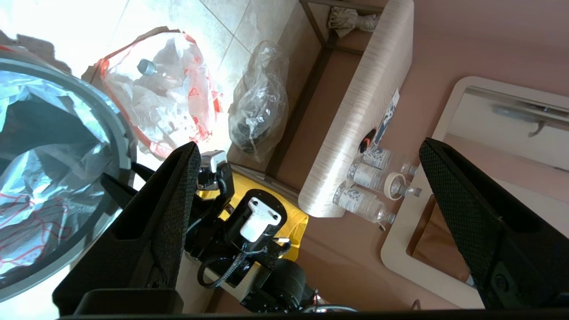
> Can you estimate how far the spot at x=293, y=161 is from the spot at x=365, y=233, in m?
Close to 0.414 metres.
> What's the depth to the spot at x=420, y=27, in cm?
About 106.5 centimetres.
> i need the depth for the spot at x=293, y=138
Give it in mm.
I'd estimate 1256 millimetres.
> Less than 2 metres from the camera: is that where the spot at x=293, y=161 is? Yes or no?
yes
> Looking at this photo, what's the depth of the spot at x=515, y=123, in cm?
I'd say 94.5 centimetres.
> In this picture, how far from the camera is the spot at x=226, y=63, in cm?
Estimated at 82.0 centimetres.
